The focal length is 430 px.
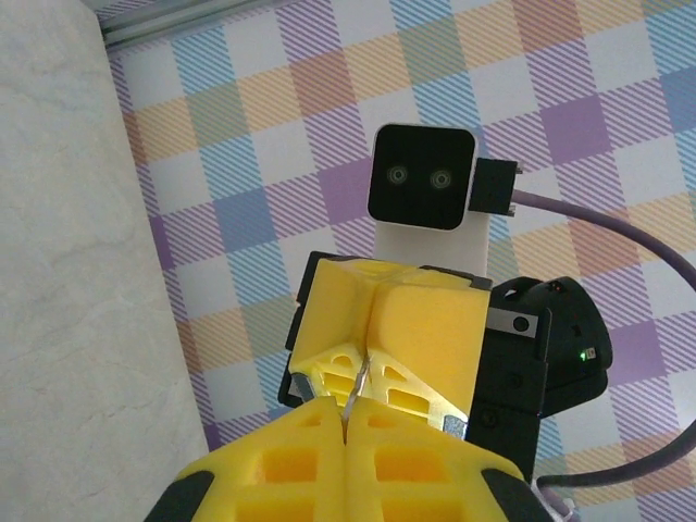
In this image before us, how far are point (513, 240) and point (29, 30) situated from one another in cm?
67.2

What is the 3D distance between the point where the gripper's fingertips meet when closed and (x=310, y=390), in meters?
0.033

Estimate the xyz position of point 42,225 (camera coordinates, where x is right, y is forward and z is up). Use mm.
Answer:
(-291, 411, 36)

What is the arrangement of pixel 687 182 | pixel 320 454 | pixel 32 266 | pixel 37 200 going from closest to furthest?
pixel 320 454 < pixel 32 266 < pixel 37 200 < pixel 687 182

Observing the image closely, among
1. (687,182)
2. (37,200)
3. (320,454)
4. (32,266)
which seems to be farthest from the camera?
(687,182)

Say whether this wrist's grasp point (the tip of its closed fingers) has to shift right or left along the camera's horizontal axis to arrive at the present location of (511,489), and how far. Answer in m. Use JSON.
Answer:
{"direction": "right", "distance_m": 0.022}

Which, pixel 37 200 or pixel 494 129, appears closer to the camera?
pixel 37 200

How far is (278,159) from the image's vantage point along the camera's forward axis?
68.0cm

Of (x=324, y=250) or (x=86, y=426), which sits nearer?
(x=86, y=426)

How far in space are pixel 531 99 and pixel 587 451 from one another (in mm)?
550

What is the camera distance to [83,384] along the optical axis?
1.344 ft

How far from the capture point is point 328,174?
675mm

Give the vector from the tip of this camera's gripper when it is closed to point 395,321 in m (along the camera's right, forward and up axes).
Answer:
(0.011, 0.001, 0.022)

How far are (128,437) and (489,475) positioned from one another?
0.492 meters

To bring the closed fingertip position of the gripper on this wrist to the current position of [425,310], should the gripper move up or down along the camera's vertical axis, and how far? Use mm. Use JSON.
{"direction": "up", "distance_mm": 24}

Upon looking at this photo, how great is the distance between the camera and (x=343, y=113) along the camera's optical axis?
2.196 ft

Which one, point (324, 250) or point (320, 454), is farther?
point (324, 250)

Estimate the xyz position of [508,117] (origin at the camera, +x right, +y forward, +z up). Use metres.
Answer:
(0.255, 0.649, 0.221)

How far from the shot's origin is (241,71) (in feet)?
2.226

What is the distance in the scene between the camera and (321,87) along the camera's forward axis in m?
0.670

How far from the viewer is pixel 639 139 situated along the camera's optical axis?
2.078 feet

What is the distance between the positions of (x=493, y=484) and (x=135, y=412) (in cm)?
50.8

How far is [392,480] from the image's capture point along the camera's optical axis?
72 millimetres

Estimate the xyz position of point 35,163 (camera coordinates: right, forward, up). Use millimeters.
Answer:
(-307, 422, 99)

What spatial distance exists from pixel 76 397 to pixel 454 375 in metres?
0.418

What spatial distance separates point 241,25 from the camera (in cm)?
67.5

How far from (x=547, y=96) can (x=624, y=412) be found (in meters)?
0.499
